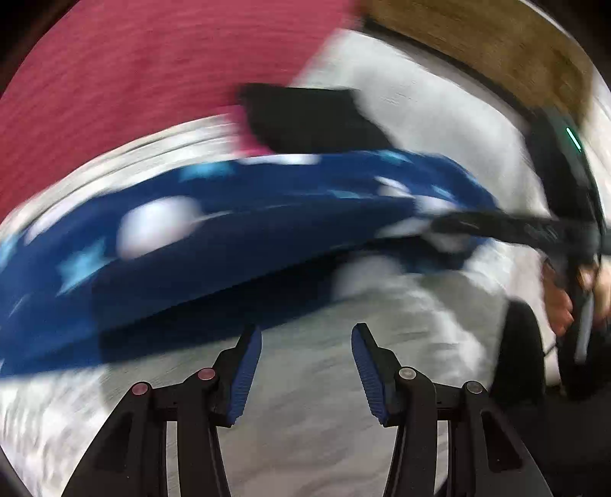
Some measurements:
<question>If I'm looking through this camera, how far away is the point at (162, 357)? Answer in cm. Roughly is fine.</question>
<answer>14 cm</answer>
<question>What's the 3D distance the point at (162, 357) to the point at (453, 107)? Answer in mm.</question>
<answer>636 mm</answer>
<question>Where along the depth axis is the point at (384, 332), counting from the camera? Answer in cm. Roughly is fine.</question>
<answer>19 cm</answer>
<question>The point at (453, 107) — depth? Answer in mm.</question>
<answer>353 mm</answer>
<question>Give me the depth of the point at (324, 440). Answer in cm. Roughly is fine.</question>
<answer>14 cm</answer>
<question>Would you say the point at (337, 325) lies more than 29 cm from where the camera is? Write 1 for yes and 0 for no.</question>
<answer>0</answer>
